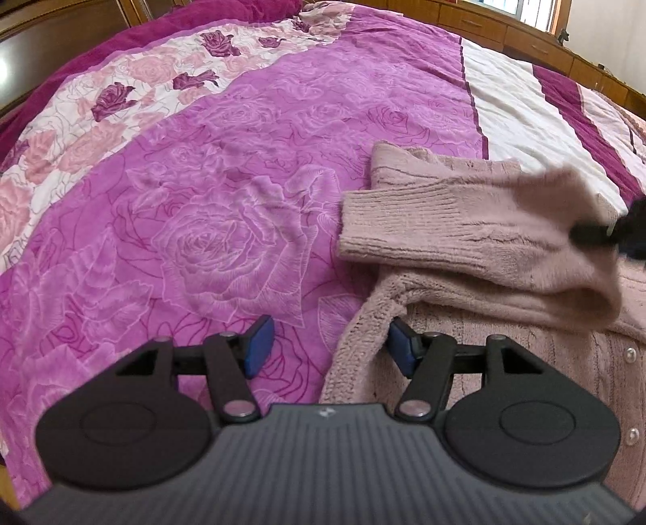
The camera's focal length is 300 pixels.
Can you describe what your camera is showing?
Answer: A black gripper with blue-tipped fingers is over a bed with a purple rose-patterned cover, where a pink knit garment with buttons lies partly folded.
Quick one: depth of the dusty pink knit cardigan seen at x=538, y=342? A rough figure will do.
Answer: 14 cm
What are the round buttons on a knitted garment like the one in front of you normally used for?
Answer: Fastening it closed
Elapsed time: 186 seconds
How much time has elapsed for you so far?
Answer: 186 seconds
